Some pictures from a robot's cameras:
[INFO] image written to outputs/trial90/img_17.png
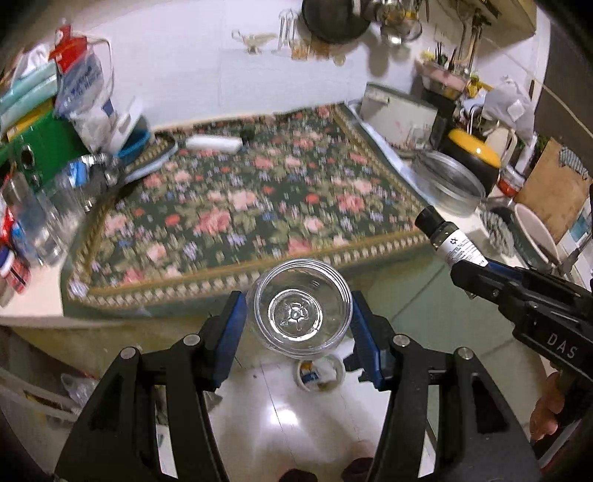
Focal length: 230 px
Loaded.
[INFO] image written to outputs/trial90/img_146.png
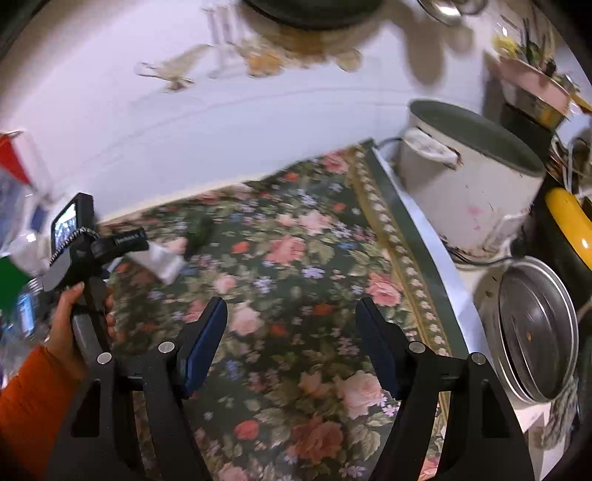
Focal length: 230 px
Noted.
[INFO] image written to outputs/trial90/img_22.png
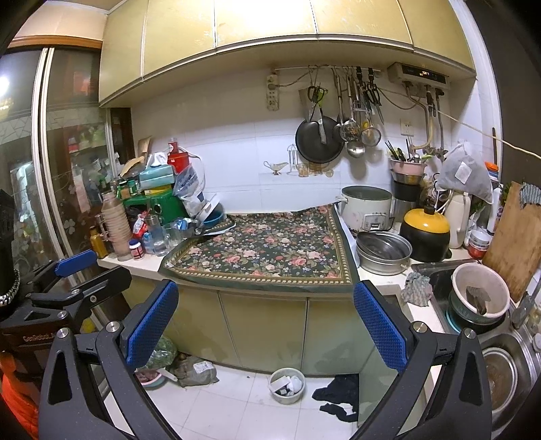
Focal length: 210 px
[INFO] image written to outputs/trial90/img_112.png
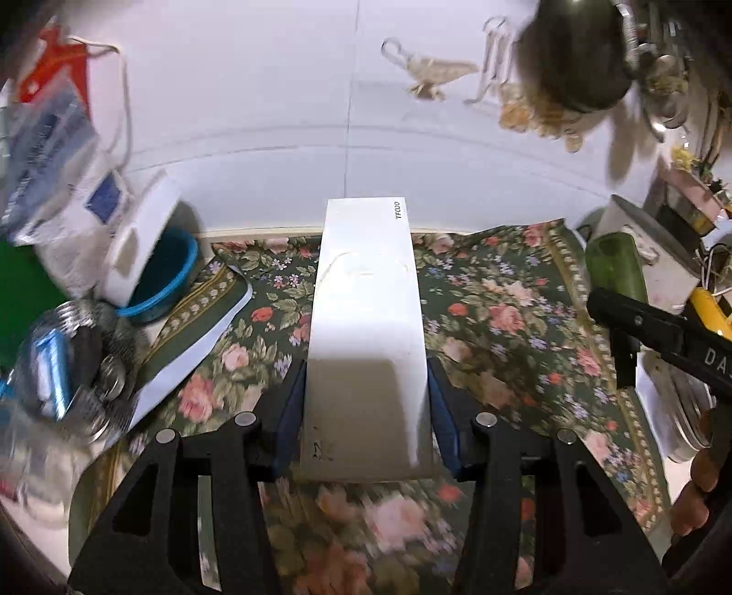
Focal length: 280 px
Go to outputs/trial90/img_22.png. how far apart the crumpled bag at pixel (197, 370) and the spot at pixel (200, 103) 152 centimeters
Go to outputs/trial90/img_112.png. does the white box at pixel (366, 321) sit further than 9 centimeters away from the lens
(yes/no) yes
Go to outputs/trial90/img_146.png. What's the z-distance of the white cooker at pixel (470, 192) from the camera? 21 centimeters
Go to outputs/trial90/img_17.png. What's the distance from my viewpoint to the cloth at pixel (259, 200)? 40 centimeters
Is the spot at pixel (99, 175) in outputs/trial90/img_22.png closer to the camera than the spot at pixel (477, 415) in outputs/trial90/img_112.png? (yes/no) no
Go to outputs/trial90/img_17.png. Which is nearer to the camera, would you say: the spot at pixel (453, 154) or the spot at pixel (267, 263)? the spot at pixel (267, 263)
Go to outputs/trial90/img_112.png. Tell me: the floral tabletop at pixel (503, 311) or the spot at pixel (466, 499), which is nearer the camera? the spot at pixel (466, 499)
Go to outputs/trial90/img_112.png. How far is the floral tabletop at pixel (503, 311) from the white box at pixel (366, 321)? 33 centimeters
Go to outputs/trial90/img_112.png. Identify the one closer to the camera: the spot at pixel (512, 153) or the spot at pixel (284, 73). the spot at pixel (284, 73)
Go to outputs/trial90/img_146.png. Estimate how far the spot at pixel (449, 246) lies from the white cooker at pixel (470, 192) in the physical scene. 9 centimeters
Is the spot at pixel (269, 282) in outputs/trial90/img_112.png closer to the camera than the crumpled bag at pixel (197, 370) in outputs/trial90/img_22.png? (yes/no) yes
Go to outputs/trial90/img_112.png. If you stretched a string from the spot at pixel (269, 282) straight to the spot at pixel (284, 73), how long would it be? 28 centimeters
